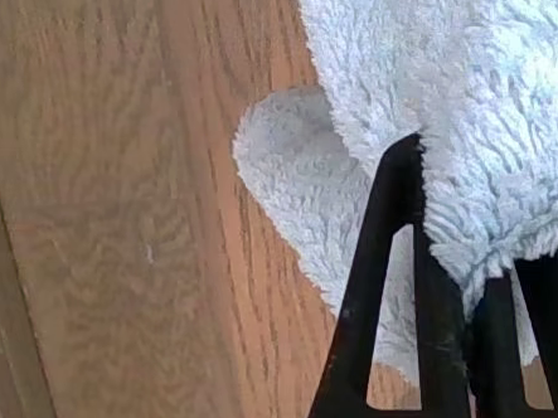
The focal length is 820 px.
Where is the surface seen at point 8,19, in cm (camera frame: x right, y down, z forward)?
(-14.7, -10.5, 47.2)

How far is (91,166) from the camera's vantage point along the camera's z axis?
50.5 centimetres

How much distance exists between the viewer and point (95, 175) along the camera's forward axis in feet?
1.663

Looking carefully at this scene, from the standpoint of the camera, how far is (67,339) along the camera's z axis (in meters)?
0.560

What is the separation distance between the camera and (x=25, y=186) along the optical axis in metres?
0.515

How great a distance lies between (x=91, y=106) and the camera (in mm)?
488

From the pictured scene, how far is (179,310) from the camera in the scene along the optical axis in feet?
1.777

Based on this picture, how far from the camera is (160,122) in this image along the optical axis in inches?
19.22

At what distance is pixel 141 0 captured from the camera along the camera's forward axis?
459 mm

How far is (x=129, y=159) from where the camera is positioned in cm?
50.0
